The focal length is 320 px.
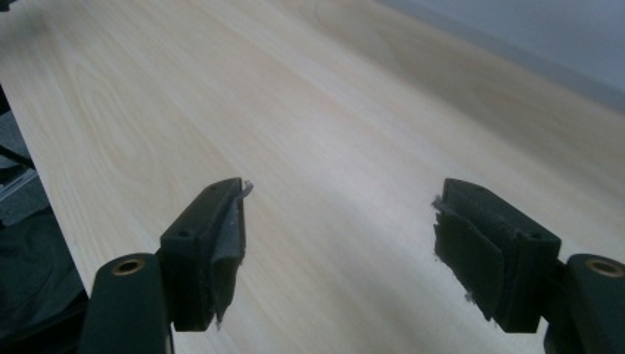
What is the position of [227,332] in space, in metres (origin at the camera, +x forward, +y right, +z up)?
(0.162, -0.043, -0.079)

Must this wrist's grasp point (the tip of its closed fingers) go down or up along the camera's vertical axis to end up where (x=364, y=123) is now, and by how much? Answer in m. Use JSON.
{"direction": "up", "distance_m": 0.041}

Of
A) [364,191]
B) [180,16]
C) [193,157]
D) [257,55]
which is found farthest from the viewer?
[180,16]

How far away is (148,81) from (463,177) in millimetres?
253

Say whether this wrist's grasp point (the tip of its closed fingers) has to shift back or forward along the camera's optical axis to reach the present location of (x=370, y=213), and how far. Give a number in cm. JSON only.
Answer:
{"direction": "forward", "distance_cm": 6.5}

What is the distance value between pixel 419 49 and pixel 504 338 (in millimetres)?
183

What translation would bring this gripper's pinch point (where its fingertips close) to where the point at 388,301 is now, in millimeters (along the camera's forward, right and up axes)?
(42, 28, -54)

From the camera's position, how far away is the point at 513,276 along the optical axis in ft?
0.223

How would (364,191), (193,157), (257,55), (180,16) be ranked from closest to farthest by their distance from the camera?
(364,191) < (193,157) < (257,55) < (180,16)

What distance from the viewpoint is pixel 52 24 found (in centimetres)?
34.8

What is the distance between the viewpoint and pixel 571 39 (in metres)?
0.200

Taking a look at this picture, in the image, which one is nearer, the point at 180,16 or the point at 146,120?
the point at 146,120

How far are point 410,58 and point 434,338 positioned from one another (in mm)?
176

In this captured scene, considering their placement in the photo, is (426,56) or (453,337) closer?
(453,337)

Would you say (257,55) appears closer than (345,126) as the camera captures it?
No

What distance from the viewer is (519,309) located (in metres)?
0.069

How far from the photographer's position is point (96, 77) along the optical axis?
0.286 metres

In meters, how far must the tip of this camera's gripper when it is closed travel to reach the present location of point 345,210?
0.070

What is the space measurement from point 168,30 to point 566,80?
0.318 m

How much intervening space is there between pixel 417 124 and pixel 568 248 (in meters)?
0.099

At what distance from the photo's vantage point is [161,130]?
0.780 feet

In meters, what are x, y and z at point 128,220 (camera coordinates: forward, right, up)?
(0.204, -0.117, -0.028)

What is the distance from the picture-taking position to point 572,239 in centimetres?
15.2

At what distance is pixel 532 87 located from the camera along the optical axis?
0.637 feet

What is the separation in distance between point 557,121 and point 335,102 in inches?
5.17

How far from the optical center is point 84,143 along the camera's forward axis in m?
0.248

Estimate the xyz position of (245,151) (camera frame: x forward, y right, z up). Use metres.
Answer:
(0.213, -0.044, 0.017)
